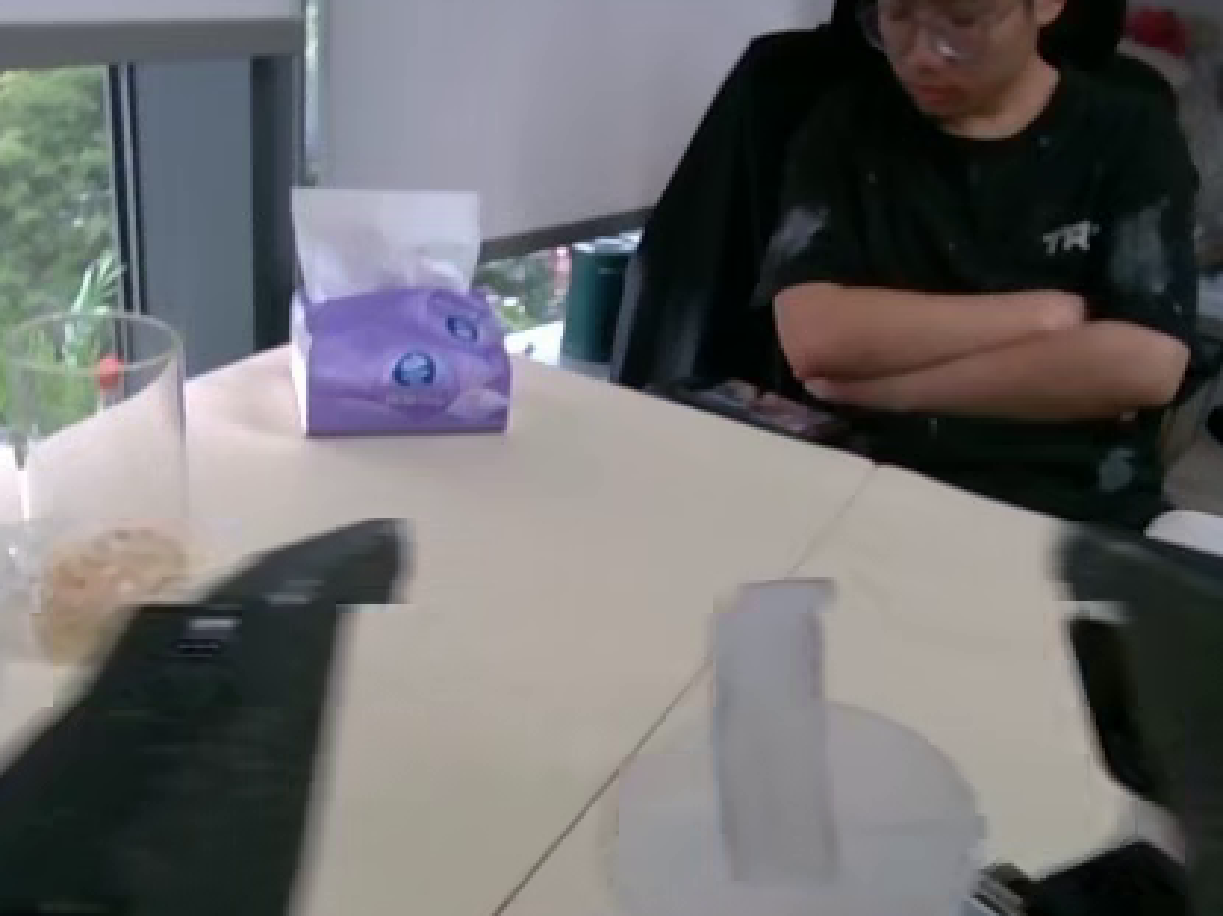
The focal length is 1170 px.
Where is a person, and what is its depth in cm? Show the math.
Pixel: (973, 207)
Endpoints: (821, 102), (1194, 211)
Apparent size = √((1194 - 821)² + (211 - 102)²) = 389 px
Real size ≈ 35.7 cm
Depth = focal length × real size / apparent size = 1170 × 35.7 / 389 = 107.4 cm
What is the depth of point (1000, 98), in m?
1.054
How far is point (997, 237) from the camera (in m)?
1.070
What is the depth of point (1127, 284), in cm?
103.3
